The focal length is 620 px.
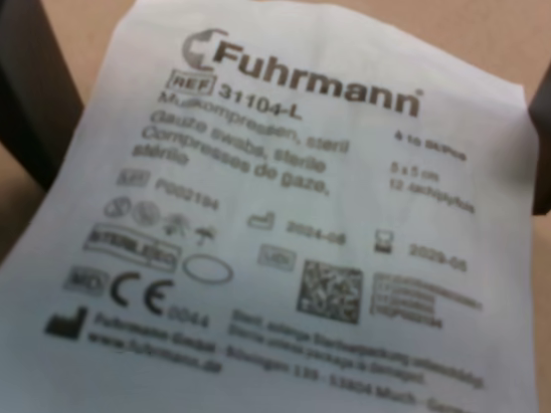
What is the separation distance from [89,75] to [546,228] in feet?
0.34

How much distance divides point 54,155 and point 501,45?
0.411 feet

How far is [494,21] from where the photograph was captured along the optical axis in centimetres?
17.7

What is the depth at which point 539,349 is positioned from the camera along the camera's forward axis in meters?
0.12

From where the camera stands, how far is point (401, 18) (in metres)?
0.17

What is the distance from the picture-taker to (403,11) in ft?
0.57

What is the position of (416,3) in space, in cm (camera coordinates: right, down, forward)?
(4.0, -5.7, 17.6)

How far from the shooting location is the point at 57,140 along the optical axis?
0.10m

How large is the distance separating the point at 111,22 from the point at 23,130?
0.209 ft

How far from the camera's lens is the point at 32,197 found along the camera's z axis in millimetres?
116

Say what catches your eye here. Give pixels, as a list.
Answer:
- cotton packet (290,236)

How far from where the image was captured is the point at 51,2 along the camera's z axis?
0.489ft

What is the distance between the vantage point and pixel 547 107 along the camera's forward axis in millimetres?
106

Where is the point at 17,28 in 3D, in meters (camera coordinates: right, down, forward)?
(-0.036, -0.025, 0.088)
